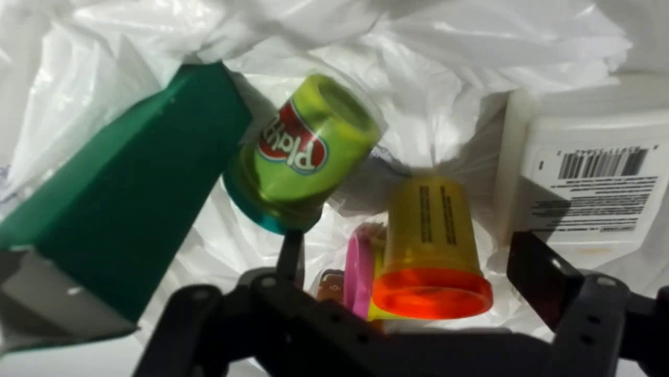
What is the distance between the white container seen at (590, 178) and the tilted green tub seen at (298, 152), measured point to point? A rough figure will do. 11 centimeters
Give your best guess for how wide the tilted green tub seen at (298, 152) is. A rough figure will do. 4 centimeters
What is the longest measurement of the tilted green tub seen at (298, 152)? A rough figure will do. 7 centimeters
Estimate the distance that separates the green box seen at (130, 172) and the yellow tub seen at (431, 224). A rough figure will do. 12 centimeters
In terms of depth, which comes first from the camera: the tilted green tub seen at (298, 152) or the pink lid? The tilted green tub
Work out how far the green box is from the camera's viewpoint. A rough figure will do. 11 centimeters
